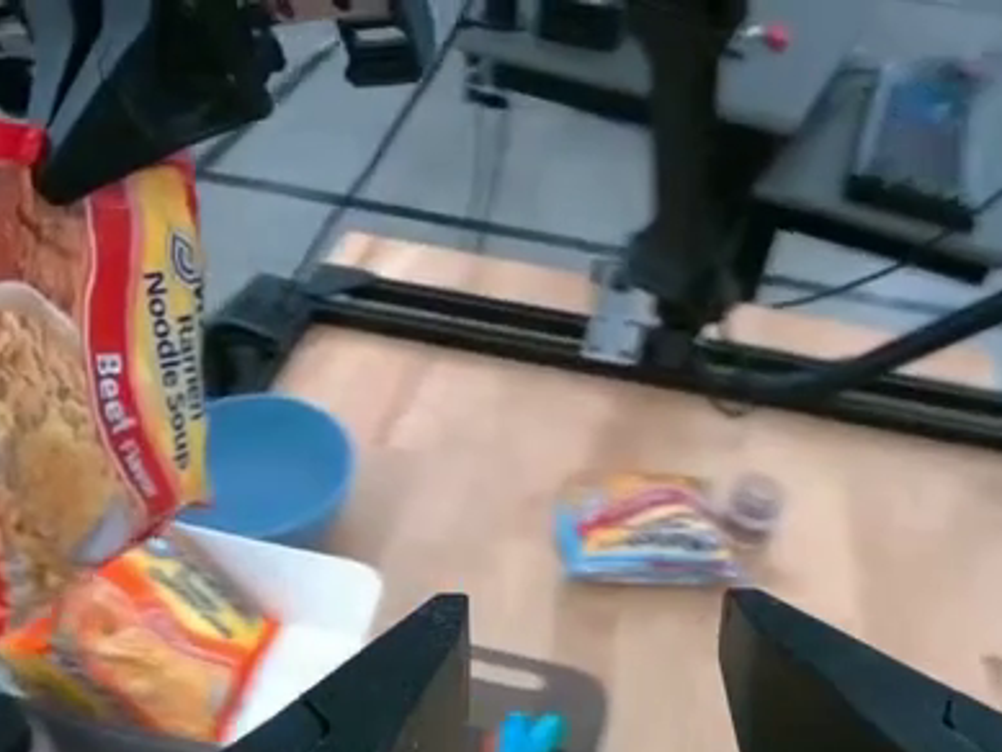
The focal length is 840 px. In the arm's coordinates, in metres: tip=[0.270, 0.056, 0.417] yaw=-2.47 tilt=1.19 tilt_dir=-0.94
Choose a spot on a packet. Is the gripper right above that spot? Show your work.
Packet: pixel (45, 294)
Going straight down, the gripper lands: below the image
Offset right in the image ≈ -0.141 m
Offset up in the image ≈ 0.143 m
Image right, in the arm's axes = (cos(yaw), sin(yaw)) = (cos(-2.47), sin(-2.47)) = (-0.783, -0.622)
Image up, in the arm's axes = (-sin(yaw), cos(yaw)) = (0.622, -0.783)
Move = offset right × image right + offset up × image up = -0.141 × (-0.783, -0.622) + 0.143 × (0.622, -0.783) = (0.199, -0.024) m
Target = tip + move = (0.270, 0.056) + (0.199, -0.024) = (0.469, 0.032) m
Distance to move = √(0.199² + (-0.024)²) = 0.200 m
Lined up (within 0.02 m)? 0.200 ≥ 0.02, so no
